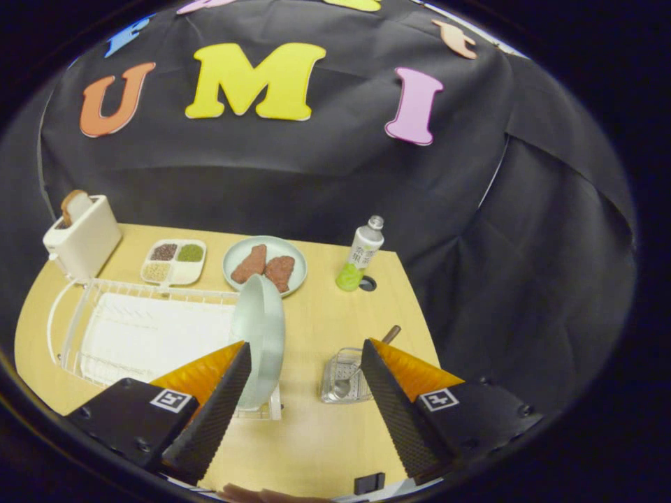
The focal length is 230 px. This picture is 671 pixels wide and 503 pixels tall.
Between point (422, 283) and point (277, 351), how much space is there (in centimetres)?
96.2

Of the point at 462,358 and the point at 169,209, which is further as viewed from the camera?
the point at 462,358

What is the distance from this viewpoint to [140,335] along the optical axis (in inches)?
10.96

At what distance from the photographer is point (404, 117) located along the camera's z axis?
499 millimetres

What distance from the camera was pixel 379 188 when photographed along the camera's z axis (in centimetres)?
66.6

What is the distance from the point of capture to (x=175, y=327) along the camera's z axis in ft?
1.069

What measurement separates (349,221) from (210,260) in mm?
448

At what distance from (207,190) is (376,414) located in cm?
76.5

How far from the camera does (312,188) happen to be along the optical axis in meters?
0.629

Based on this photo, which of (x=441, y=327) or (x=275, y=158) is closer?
(x=275, y=158)

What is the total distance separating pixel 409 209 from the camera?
2.421 ft

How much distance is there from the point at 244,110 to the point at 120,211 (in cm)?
59.4

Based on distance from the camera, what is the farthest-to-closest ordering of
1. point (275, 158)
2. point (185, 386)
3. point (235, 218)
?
1. point (235, 218)
2. point (275, 158)
3. point (185, 386)

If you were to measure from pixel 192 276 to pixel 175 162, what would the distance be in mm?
387

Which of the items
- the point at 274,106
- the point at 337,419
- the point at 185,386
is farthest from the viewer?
the point at 274,106

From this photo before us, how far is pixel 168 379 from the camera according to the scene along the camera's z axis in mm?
68

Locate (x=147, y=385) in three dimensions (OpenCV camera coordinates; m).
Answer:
(-0.079, 0.068, 0.052)

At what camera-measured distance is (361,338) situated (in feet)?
1.446

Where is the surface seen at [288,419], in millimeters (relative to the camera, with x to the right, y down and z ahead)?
(-66, 320, 263)

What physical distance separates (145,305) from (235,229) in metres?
0.415

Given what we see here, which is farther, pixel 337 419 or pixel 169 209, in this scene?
pixel 169 209

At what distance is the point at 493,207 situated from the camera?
2.270ft

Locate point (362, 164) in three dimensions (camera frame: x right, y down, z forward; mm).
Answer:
(83, -285, 600)
